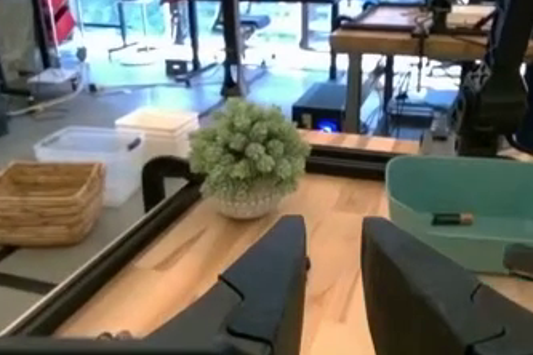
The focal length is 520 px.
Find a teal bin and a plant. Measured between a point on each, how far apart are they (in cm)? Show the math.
Teal bin: at (525, 200), depth ≈ 62.9 cm
Plant: at (250, 149), depth ≈ 59.7 cm
Gap in the image plane ≈ 33.8 cm
Depth gap = 62.9 - 59.7 = 3.2 cm
Total distance = √(gap in the image plane² + depth gap²) = √(33.8² + 3.2²) = 34.0 cm
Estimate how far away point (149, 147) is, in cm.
272.8
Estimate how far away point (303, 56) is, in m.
5.005
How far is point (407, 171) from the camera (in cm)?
64.0
